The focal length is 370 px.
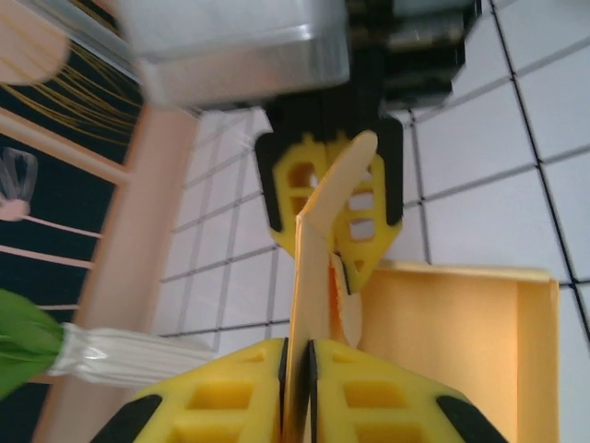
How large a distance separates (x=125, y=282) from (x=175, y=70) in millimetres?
662

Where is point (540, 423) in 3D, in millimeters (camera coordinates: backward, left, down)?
(-199, -136, 110)

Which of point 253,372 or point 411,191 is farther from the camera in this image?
point 411,191

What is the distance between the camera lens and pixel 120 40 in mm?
735

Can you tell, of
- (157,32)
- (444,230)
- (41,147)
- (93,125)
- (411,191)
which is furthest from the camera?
(93,125)

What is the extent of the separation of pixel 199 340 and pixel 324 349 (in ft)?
1.56

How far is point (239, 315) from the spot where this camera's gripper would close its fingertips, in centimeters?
40.1

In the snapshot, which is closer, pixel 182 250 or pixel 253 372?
pixel 253 372

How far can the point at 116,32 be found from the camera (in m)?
0.73

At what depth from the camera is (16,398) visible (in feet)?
1.66

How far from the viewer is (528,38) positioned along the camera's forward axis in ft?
1.11

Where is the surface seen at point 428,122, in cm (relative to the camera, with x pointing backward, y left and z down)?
(-38.5, -14.3, -10.7)

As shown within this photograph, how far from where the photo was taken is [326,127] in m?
0.12

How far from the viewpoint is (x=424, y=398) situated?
2.47 inches

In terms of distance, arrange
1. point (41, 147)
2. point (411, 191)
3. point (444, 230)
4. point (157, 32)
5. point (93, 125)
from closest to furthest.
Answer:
point (157, 32), point (444, 230), point (411, 191), point (41, 147), point (93, 125)

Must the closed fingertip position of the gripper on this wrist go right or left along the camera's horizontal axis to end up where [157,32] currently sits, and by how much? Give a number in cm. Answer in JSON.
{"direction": "left", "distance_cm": 2.6}

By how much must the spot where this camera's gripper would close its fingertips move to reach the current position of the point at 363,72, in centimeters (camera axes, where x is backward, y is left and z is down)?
(-2.4, -2.1, -8.3)

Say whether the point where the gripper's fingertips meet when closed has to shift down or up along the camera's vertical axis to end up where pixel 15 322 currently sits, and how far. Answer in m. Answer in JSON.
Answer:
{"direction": "down", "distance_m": 0.056}

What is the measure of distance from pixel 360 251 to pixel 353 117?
0.05 meters

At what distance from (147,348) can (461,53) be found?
413 mm

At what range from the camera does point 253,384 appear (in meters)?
0.07

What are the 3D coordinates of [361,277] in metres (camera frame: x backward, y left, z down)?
(-0.147, -0.028, 0.022)

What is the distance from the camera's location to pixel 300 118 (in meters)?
0.13

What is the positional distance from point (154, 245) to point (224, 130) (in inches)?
10.46

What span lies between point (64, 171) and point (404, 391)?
0.71 metres

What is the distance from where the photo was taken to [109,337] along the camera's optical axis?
0.39m
